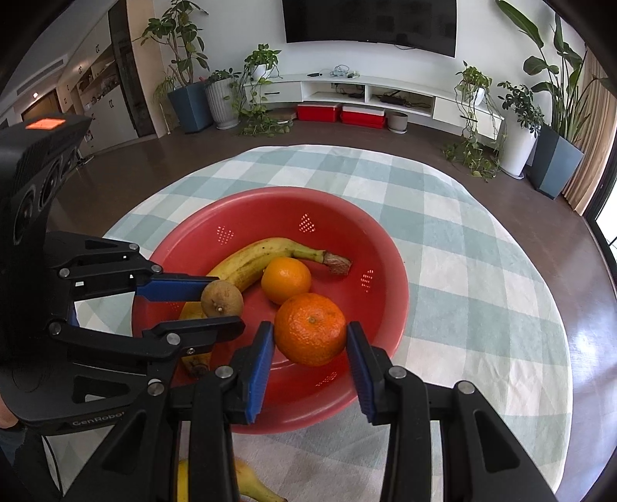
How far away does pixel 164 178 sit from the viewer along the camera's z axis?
1433mm

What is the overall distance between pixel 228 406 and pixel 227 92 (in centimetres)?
226.7

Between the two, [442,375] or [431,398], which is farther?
[442,375]

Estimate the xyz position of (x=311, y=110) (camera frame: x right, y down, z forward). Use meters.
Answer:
(0.014, -1.311, 1.658)

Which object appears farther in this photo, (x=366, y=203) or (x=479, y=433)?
(x=366, y=203)

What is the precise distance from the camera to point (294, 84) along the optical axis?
1.40 metres

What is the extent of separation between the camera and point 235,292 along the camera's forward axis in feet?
0.47

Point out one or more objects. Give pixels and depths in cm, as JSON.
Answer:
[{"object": "banana", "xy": [254, 259], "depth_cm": 19.6}, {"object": "checked cloth", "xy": [481, 278], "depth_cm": 19.9}, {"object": "red bowl", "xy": [389, 263], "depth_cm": 15.1}, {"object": "small orange", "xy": [285, 279], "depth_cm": 17.8}, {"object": "large mandarin", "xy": [310, 328], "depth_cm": 11.0}, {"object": "brown round fruit", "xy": [222, 298], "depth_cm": 13.4}]

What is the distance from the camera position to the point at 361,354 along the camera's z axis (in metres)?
0.09

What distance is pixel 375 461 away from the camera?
4.57 inches

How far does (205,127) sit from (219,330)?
2564mm

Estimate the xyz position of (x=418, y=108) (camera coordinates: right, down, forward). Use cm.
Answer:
(81.6, -119.4, 133.8)

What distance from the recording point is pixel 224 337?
0.428ft

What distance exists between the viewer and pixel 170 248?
176mm

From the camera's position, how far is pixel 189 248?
0.19m

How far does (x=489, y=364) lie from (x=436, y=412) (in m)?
0.14

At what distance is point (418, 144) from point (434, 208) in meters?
1.55
